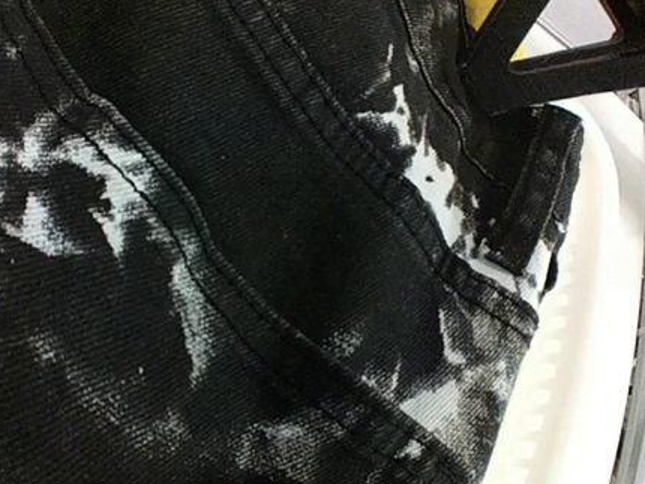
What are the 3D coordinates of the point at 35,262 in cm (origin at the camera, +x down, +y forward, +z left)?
(0.3, 6.8, 4.3)

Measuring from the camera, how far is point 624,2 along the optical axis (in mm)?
118

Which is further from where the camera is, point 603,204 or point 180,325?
point 603,204

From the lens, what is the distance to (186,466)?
0.077 metres

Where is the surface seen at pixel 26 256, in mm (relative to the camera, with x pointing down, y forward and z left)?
(2, 68, 44)

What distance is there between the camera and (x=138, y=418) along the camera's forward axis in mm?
74

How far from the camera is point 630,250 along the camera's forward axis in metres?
0.365

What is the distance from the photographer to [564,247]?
1.083ft

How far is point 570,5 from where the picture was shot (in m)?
0.430

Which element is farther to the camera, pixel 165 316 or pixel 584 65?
pixel 584 65

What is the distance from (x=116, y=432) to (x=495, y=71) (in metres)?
0.135

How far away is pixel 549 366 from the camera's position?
0.292 metres

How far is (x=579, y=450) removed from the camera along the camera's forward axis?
284 millimetres

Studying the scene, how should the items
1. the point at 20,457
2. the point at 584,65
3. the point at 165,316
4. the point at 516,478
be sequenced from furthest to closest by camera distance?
the point at 516,478 → the point at 584,65 → the point at 165,316 → the point at 20,457

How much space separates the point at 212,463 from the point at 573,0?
0.519 meters

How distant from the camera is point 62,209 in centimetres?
7.4

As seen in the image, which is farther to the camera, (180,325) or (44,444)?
(180,325)

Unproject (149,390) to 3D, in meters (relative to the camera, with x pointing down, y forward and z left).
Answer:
(0.024, 0.077, 0.028)

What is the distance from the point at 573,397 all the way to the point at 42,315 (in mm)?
319

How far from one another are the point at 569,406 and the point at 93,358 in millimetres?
305

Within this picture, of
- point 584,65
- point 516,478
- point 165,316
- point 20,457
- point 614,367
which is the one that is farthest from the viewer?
point 614,367
